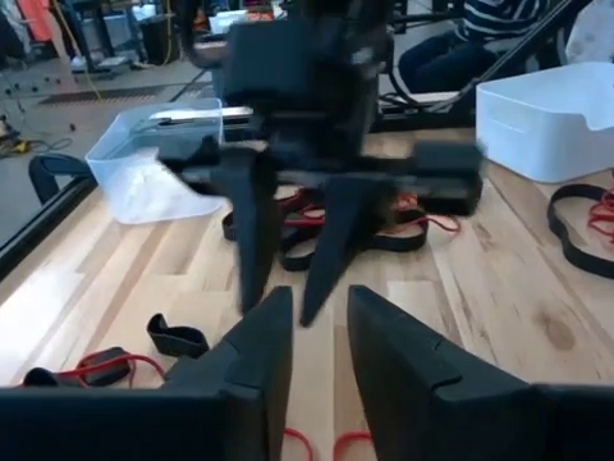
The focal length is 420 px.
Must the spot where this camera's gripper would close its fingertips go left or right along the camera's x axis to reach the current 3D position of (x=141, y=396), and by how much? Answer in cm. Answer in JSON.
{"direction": "left", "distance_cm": 1.8}

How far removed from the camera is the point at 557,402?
3.7 cm

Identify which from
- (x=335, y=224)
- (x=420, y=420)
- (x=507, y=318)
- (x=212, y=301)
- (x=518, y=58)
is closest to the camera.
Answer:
(x=420, y=420)

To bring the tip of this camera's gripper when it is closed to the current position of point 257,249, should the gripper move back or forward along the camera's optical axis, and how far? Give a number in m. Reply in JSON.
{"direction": "forward", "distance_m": 0.109}

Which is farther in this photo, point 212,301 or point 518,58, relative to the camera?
point 518,58

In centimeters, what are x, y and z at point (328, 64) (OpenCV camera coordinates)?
(0.9, -6.9, 17.2)

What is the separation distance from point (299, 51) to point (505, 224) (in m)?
0.308

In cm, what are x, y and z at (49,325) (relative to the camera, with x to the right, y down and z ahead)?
(-21.0, 7.8, 32.5)

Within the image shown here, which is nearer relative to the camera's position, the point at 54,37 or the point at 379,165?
the point at 379,165

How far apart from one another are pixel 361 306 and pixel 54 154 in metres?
0.572

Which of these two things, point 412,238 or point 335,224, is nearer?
point 335,224

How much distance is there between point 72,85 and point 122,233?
5.212 metres

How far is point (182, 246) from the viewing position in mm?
411

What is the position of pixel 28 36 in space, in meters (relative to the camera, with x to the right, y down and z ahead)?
(-3.097, -2.158, 4.432)

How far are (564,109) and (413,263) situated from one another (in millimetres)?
382

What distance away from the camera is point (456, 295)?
327 mm

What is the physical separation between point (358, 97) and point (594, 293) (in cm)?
24.6

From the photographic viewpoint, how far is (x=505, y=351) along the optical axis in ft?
0.914

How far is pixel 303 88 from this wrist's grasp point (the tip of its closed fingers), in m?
0.103

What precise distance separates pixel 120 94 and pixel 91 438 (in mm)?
5074

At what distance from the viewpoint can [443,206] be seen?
23.2 cm

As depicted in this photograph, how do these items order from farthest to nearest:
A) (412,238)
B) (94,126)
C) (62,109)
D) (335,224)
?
1. (62,109)
2. (94,126)
3. (412,238)
4. (335,224)

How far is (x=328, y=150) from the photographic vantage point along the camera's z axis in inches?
8.68

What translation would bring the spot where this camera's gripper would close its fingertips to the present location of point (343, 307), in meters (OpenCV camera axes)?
(0.023, 0.040, 0.214)

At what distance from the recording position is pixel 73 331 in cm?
31.9

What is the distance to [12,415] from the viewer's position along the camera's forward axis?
0.109 ft

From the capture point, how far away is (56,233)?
45.0 centimetres
